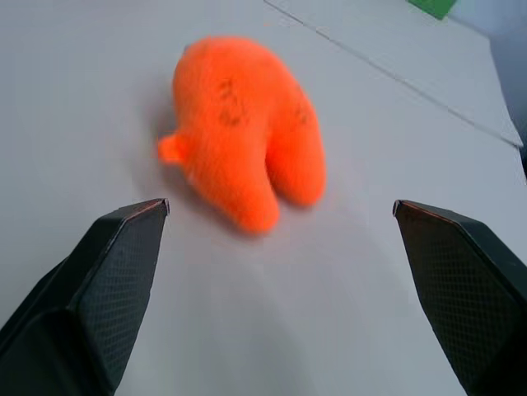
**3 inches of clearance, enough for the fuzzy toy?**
No.

